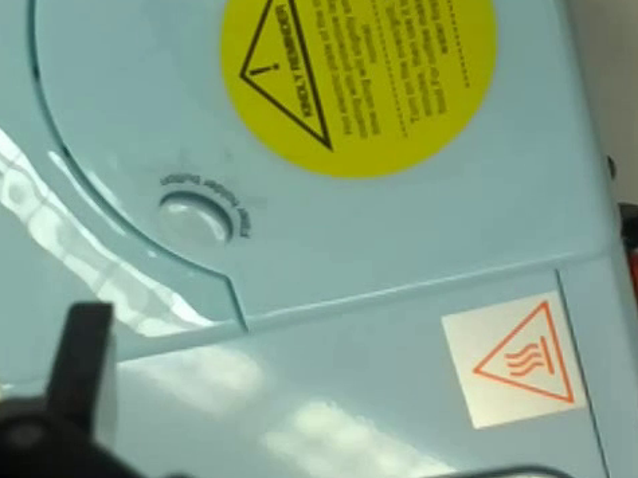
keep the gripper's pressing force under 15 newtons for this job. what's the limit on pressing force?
under 15 newtons

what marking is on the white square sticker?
it has an orange-red triangle with wavy lines inside, like a hot surface warning.

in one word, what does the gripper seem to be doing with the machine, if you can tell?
unclear

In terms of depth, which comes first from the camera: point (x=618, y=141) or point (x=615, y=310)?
point (x=615, y=310)

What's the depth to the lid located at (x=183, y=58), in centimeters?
24.1 centimeters

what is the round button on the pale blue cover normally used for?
it's normally pressed to work a part of the machine, like releasing a holder.

